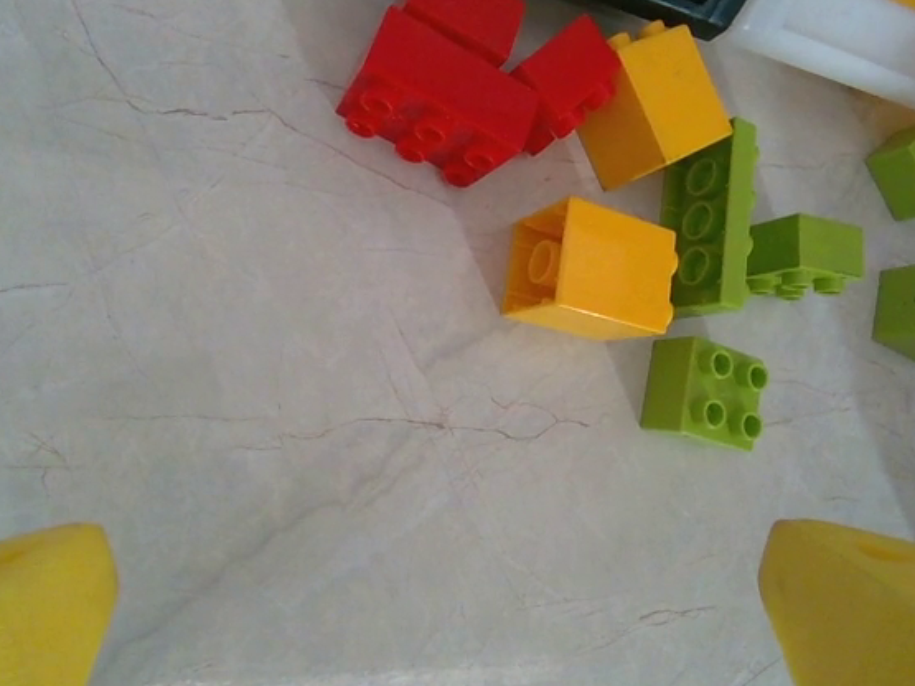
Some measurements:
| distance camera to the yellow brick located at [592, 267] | 18.0 centimeters |
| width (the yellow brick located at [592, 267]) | 4.8 centimeters |
